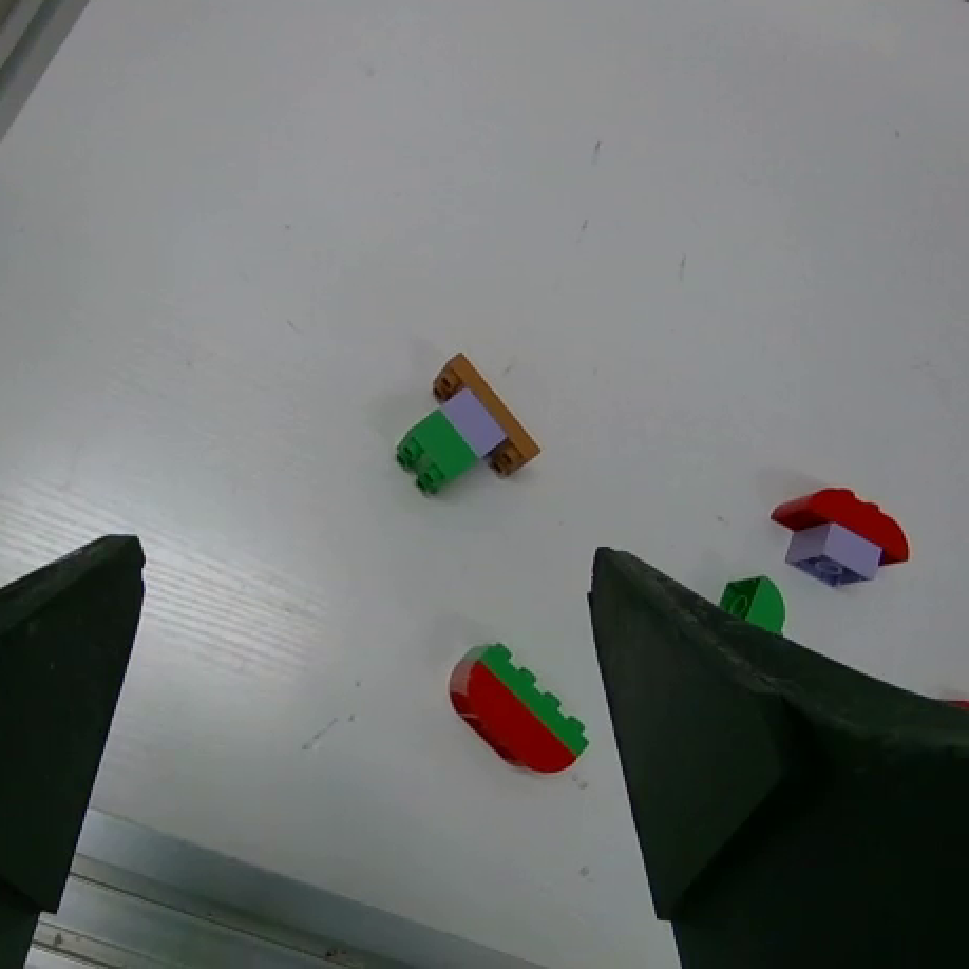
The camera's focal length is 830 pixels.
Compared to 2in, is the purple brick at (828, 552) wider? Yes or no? no
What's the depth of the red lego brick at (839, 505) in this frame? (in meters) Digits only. 0.433
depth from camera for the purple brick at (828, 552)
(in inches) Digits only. 16.8
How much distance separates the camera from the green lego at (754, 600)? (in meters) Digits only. 0.410
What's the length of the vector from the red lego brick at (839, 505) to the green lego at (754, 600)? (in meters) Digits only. 0.075
